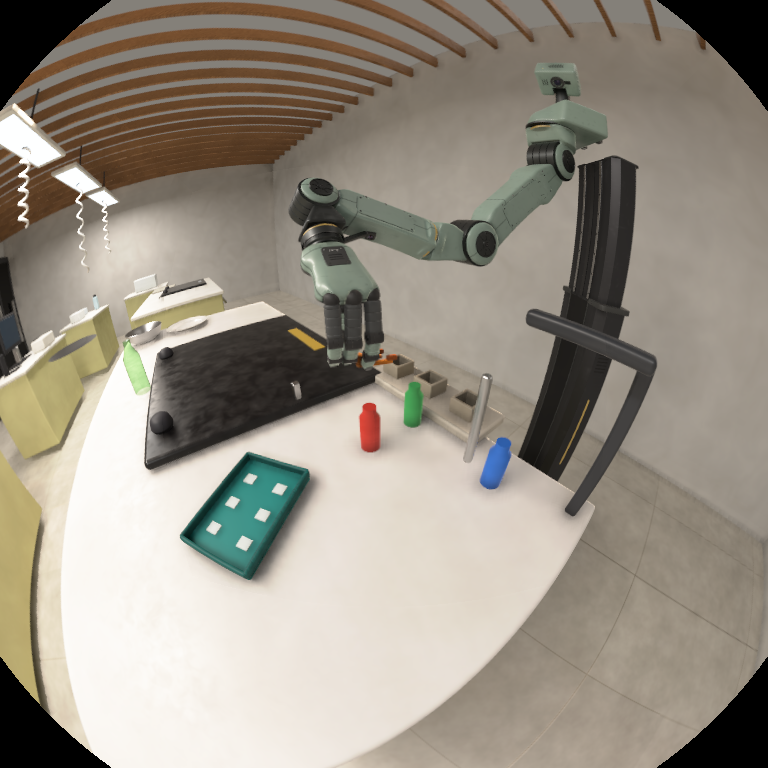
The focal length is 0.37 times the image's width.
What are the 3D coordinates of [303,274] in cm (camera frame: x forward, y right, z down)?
(495.8, -152.5, -207.4)

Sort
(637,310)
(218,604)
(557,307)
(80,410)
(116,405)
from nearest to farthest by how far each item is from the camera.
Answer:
(218,604) < (116,405) < (637,310) < (557,307) < (80,410)

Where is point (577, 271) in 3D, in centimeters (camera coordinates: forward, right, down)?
(69.4, 60.4, -35.1)

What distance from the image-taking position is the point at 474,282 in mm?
2267

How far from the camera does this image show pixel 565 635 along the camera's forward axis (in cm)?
67.3

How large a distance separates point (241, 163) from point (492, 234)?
653.1 centimetres

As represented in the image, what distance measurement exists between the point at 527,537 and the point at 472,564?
10.6 centimetres

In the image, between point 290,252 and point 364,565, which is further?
point 290,252

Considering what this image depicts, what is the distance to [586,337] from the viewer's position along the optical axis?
250mm

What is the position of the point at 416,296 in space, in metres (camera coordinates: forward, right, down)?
(2.888, 0.343, -0.924)

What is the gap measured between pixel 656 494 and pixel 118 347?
696.0 cm

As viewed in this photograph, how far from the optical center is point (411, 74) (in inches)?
63.45

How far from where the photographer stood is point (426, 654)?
0.749 ft

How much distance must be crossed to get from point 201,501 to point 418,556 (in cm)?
39.0

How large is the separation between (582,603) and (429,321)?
2684 millimetres

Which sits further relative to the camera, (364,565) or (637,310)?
(637,310)

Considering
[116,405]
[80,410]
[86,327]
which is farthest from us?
[86,327]

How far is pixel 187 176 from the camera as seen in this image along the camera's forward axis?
371.6 centimetres

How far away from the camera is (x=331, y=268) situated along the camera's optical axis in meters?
0.34

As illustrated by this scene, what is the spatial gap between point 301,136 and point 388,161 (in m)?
2.49

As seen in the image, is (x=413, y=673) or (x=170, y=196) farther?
(x=170, y=196)

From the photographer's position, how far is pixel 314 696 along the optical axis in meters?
0.17

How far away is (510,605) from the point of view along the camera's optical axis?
0.899ft
